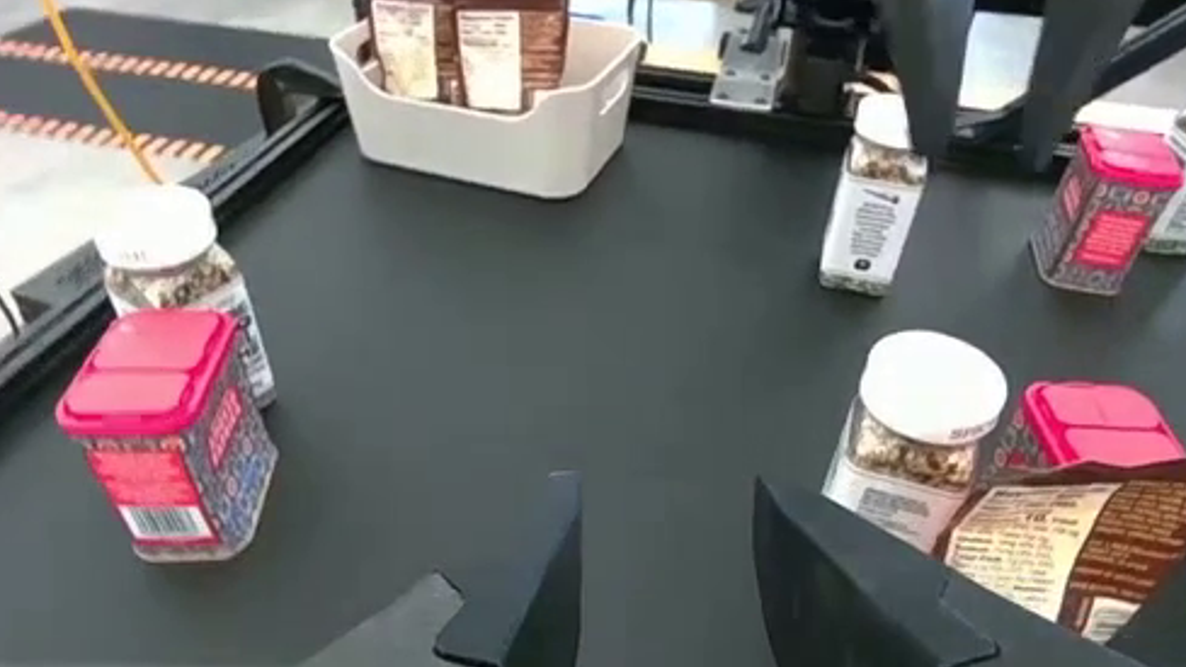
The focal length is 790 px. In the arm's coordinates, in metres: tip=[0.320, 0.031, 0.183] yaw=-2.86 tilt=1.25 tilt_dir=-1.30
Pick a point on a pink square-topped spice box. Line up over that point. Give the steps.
Pink square-topped spice box: at (163, 420)
Going straight down, the gripper lands: below the image
Gap right in the image ~ -0.154 m
Gap up in the image ~ 0.128 m
Image right, in the arm's axes = (cos(yaw), sin(yaw)) = (cos(-2.86), sin(-2.86)) = (-0.961, -0.278)
Image up, in the arm's axes = (-sin(yaw), cos(yaw)) = (0.278, -0.961)
Move = gap right * image right + gap up * image up = -0.154 * (-0.961, -0.278) + 0.128 * (0.278, -0.961) = (0.184, -0.080) m
Goal = tip + move = (0.320, 0.031) + (0.184, -0.080) = (0.504, -0.049) m
Distance to move = sqrt(0.184**2 + (-0.080)**2) = 0.201 m
Lined up before the move (within 0.02 m)? 0.201 >= 0.02, so no
